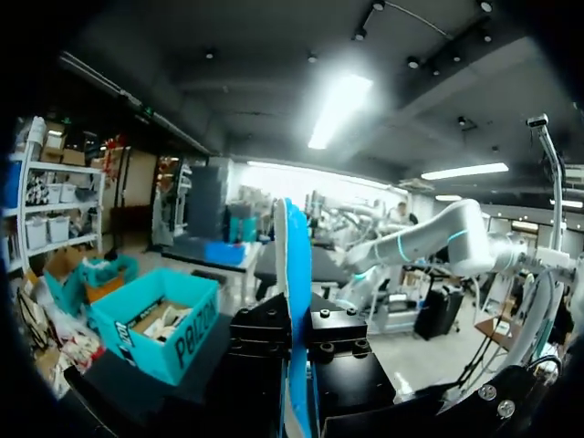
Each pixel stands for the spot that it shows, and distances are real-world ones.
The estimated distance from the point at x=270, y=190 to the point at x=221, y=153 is 1.70 m.
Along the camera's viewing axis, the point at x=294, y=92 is 2.50 m out.
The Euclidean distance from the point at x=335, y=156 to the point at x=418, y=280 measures 3.42 m.
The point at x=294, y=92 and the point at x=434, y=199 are 5.26 m apart.
